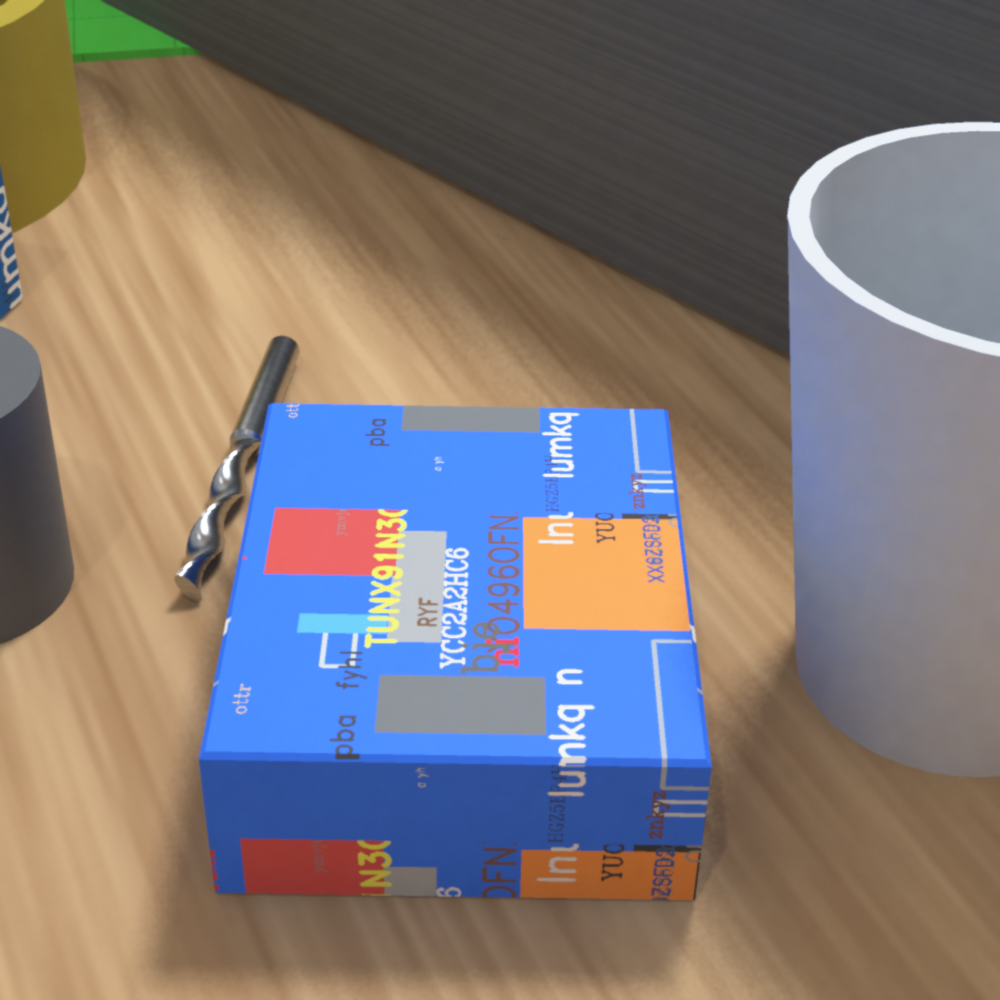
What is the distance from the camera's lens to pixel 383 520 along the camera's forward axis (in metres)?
0.28

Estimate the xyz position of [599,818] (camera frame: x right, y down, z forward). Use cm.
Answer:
(1.4, 4.4, 24.7)

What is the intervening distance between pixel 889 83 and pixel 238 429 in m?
0.14

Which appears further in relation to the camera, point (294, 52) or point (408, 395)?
point (294, 52)

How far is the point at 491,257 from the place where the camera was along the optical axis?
40.8 centimetres

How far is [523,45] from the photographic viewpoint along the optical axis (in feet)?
1.29

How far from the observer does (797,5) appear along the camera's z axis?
333 millimetres

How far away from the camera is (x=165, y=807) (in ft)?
0.89

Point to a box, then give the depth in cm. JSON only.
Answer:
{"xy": [459, 660], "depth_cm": 25.6}

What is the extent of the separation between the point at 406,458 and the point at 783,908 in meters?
0.10

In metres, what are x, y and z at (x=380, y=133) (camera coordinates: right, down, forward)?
(-0.030, -0.092, 0.446)

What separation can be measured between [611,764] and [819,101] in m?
0.15

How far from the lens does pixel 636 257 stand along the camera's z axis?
39.5 centimetres

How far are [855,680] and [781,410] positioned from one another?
0.314 ft

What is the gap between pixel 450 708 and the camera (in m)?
0.25

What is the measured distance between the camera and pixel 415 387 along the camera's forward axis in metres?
0.36

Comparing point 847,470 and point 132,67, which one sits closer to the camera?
point 847,470

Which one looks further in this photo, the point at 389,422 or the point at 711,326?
the point at 711,326
